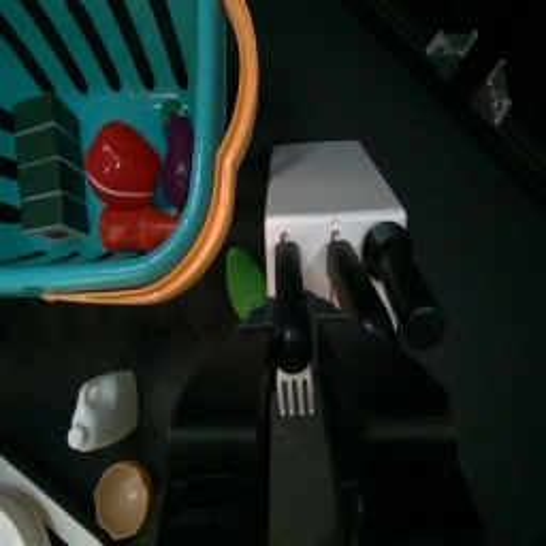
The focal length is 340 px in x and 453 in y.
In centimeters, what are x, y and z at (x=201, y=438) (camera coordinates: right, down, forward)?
(-1.5, 2.6, 7.0)

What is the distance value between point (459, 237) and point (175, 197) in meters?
0.238

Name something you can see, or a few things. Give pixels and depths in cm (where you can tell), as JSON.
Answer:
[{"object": "red pepper", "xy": [120, 158], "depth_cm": 25.9}, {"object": "black handle", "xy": [291, 299]}, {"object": "teal basket", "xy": [129, 274], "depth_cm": 17.0}, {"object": "brown egg", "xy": [124, 498], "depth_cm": 26.1}, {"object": "bench", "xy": [470, 406], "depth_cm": 26.8}, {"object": "small white bottle", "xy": [103, 408], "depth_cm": 24.4}]

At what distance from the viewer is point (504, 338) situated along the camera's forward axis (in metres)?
0.271

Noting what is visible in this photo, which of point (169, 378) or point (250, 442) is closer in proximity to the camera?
point (250, 442)

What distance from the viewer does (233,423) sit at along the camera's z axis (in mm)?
71

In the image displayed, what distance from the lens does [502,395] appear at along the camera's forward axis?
10.50 inches

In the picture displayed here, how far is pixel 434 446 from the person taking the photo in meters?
0.070

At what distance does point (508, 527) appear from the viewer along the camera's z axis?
0.257 m

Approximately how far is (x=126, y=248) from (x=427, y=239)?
0.825ft

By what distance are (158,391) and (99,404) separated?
5.4 centimetres

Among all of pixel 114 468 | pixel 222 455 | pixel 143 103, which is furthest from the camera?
pixel 143 103

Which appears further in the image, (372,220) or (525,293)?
(525,293)

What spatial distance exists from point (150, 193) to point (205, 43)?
0.416ft

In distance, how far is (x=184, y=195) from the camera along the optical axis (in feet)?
0.889

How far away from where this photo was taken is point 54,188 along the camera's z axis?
10.55 inches

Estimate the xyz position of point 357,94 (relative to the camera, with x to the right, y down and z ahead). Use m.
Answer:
(0.074, -0.119, 0.299)

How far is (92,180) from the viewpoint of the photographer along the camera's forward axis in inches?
10.19
